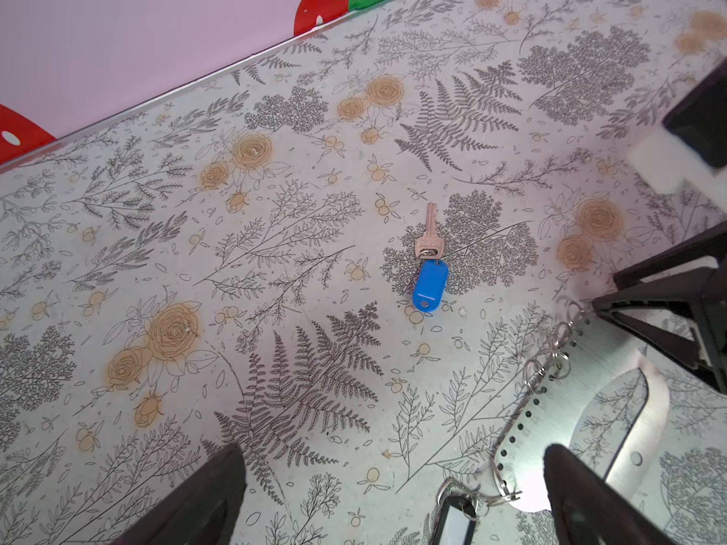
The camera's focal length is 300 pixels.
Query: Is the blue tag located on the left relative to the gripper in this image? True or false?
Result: False
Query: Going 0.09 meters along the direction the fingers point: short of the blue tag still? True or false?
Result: True
